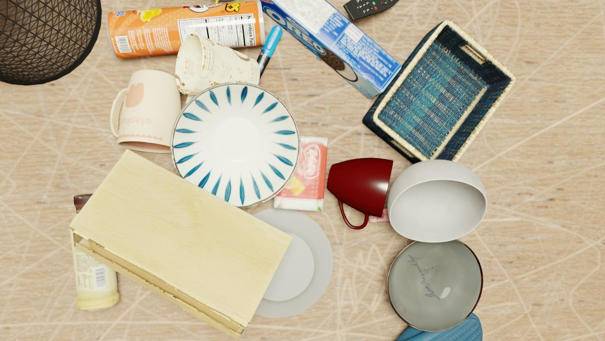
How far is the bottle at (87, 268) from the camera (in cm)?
62.3
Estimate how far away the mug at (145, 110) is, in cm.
61.7
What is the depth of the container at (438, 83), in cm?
66.1
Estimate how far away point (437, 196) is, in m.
0.58
